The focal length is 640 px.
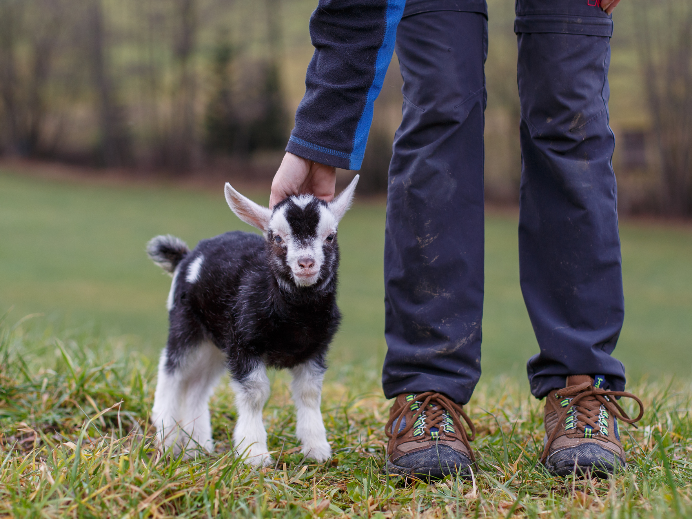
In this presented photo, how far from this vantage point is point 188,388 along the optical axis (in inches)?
104

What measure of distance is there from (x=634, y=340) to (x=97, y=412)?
8335 millimetres

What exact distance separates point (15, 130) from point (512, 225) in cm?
1879

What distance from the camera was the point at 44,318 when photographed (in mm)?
6570

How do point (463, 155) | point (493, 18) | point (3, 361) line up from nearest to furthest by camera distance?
point (463, 155) → point (3, 361) → point (493, 18)

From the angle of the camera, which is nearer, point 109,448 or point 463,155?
point 109,448

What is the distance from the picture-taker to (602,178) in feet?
7.61

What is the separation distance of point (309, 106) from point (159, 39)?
23525 millimetres

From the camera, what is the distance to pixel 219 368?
2.72m

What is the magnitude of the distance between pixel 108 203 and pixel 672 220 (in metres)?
15.8

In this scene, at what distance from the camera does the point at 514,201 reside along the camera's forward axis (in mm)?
18676

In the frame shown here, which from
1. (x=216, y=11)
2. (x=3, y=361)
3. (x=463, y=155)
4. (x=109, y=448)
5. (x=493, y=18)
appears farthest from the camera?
(x=216, y=11)

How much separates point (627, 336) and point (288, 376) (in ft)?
22.9

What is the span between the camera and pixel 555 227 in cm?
234

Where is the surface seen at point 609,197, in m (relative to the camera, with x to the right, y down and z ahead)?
(0.94, -0.22, 2.34)

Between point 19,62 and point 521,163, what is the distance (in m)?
27.0

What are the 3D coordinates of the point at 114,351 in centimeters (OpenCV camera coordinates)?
(-135, 53, 371)

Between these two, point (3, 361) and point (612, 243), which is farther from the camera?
point (3, 361)

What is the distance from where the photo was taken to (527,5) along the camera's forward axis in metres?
2.33

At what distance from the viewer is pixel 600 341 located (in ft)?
7.35

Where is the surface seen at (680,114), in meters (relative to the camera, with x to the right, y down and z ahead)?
(9.01, -3.92, 17.70)

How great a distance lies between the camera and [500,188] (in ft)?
61.6
